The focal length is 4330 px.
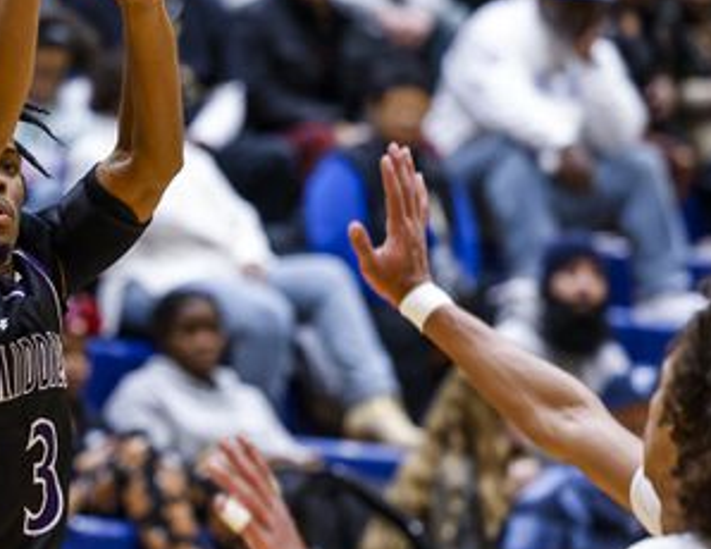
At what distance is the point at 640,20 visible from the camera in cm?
1833

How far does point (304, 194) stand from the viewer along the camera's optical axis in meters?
15.5

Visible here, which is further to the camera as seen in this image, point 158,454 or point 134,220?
point 158,454

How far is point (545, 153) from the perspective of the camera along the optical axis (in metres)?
15.7

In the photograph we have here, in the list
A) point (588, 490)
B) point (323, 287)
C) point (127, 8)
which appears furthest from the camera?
point (323, 287)

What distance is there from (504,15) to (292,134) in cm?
94

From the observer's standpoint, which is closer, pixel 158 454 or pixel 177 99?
pixel 177 99

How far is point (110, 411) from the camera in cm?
1259

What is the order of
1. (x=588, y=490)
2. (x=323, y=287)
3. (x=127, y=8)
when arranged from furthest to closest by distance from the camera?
(x=323, y=287) → (x=588, y=490) → (x=127, y=8)

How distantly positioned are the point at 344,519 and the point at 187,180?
88.5 inches

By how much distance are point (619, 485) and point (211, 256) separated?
7.28 m

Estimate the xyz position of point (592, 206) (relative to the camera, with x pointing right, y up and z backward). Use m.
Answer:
(0.88, 0.25, -15.97)

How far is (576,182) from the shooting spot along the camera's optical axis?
52.0ft

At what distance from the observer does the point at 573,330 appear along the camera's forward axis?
13.8 metres

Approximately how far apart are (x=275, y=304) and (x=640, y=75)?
4243 millimetres

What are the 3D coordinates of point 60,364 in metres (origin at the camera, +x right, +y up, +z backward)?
(-0.44, -0.13, -6.42)

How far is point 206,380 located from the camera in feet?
42.2

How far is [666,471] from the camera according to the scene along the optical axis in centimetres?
602

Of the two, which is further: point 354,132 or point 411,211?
point 354,132

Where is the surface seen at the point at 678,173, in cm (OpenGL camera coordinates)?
(133, 42, -1780)

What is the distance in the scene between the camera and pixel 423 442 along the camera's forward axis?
41.6 ft

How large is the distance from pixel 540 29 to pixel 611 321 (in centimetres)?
123

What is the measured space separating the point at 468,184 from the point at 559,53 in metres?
0.76
